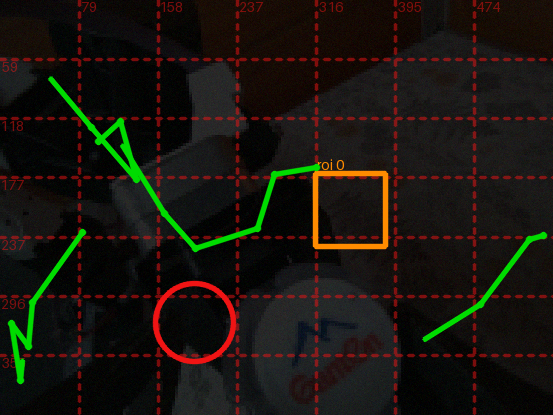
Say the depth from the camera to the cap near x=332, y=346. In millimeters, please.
69
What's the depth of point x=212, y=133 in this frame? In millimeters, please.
117
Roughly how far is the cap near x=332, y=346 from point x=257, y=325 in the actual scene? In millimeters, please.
28
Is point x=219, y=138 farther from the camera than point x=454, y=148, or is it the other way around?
point x=454, y=148
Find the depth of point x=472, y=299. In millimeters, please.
337
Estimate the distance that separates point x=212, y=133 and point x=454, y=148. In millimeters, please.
453
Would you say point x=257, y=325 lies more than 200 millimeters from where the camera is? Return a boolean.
False
